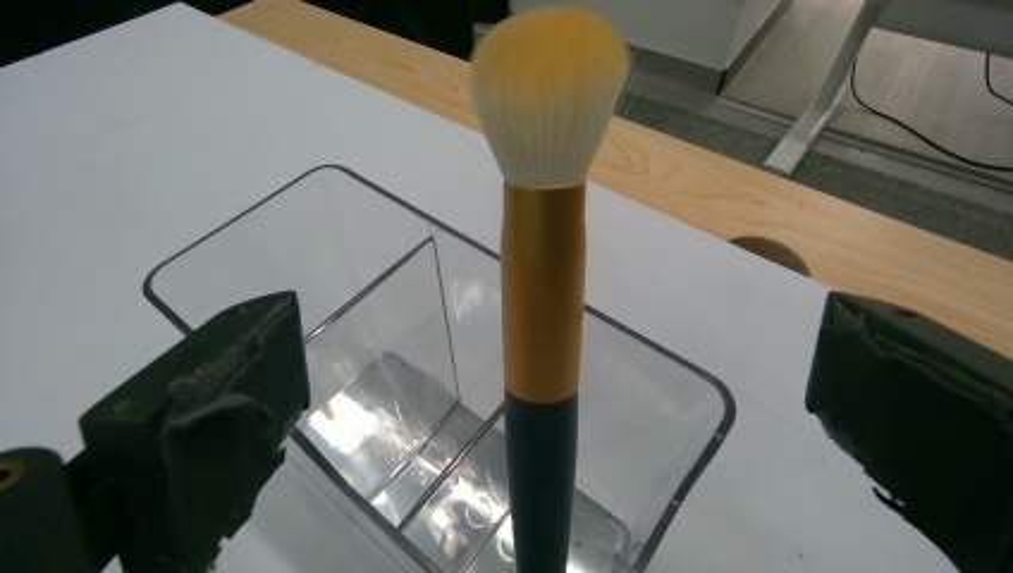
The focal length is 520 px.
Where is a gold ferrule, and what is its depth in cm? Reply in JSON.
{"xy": [543, 213], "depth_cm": 9.6}
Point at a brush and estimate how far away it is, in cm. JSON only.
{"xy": [550, 60], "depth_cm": 8.3}
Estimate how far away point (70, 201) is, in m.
0.299
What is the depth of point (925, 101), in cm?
152.8
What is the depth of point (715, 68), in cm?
151.2
